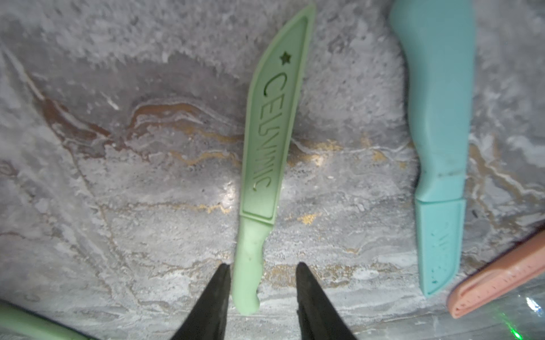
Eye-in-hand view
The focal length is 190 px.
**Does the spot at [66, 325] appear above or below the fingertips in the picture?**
below

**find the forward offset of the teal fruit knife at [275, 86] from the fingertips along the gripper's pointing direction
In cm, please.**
1.4 centimetres

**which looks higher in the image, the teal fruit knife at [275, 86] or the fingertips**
the teal fruit knife at [275, 86]

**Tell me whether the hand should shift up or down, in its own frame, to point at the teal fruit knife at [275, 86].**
up

